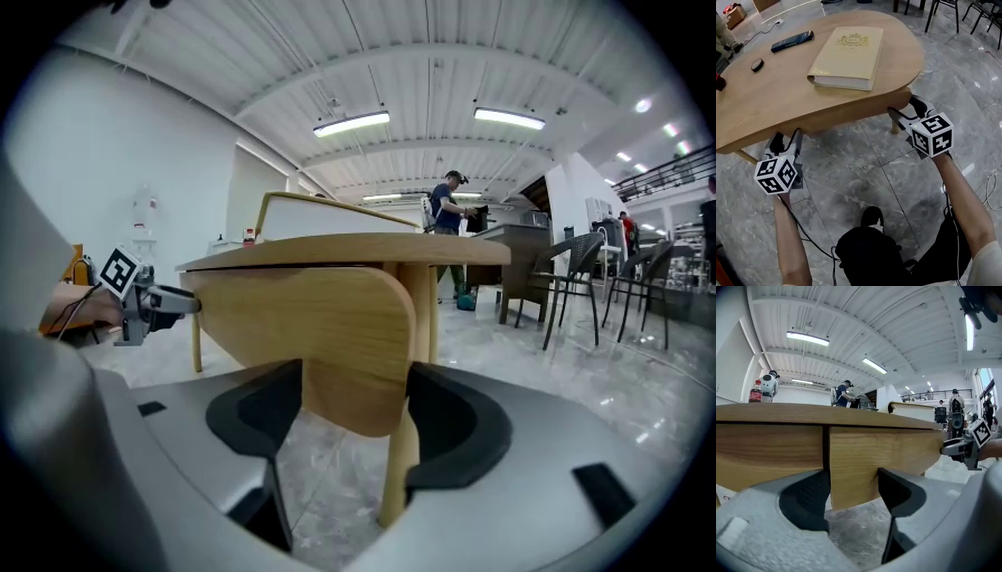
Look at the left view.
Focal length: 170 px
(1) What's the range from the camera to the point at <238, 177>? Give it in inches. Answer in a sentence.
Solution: Along the camera's viewing axis, the point at <238, 177> is 85.4 inches out.
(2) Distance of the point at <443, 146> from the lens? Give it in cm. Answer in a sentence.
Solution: The distance from the camera to the point at <443, 146> is 248.4 centimetres.
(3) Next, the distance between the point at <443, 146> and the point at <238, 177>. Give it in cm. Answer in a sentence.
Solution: distance from the point at <443, 146> to the point at <238, 177> is roughly 372.0 centimetres
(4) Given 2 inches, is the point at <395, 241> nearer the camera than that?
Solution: nope
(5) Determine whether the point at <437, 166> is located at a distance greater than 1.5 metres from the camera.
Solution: yep
